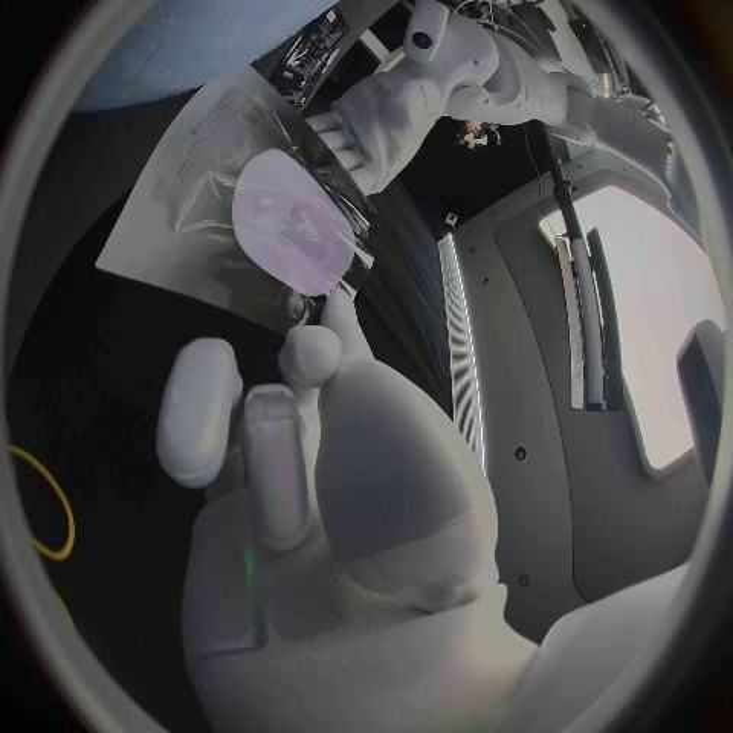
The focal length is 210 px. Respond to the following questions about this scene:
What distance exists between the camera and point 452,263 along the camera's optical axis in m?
2.331

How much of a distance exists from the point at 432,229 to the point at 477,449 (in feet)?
8.315

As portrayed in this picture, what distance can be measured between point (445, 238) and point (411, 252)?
1.441 meters

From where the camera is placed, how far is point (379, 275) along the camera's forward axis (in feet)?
3.808

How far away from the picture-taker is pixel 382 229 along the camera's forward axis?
1354 millimetres

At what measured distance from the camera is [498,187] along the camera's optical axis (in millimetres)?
1891

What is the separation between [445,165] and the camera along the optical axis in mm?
1995

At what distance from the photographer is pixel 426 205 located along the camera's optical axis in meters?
2.436

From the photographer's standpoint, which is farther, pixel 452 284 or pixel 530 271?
pixel 452 284

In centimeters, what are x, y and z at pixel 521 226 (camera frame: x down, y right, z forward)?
(-118.1, 170.2, 158.9)

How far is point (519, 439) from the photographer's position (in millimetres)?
1092

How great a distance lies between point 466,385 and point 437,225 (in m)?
2.099

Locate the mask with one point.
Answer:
(292, 219)

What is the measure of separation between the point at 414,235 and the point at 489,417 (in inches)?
60.61

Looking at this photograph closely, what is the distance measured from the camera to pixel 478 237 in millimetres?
2138

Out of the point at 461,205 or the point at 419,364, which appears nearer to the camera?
the point at 419,364

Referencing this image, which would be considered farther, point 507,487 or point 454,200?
point 454,200

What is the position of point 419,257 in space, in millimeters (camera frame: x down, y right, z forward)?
(-833, 559, 1816)
